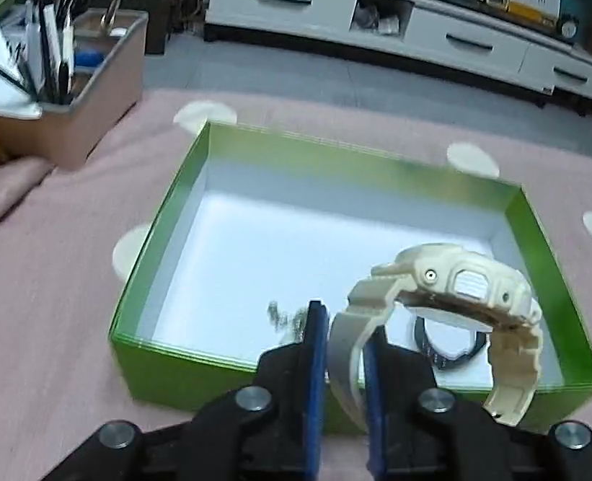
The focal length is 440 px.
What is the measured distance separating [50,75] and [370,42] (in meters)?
1.62

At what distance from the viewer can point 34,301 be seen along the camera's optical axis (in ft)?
0.89

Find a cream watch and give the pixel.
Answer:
(442,314)

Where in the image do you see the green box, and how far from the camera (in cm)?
[169, 205], 26.8 cm

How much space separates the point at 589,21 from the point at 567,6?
0.589 feet

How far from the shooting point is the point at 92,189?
36.3 centimetres

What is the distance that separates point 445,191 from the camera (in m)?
0.36

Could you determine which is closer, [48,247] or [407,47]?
[48,247]

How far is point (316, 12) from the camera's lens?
63.67 inches

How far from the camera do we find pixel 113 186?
37.1 cm

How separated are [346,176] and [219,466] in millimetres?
315

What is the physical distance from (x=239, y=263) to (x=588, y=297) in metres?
0.33

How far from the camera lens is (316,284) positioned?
0.33 m

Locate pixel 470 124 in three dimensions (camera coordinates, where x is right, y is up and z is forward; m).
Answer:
(0.684, 0.453, 1.607)

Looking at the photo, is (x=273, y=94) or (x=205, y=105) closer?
(x=205, y=105)

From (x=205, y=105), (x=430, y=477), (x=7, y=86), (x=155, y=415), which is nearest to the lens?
(x=430, y=477)

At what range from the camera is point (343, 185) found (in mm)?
365

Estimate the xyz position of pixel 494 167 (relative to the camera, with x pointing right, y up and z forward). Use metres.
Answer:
(0.247, 0.089, 0.510)

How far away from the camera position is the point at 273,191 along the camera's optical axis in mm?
375
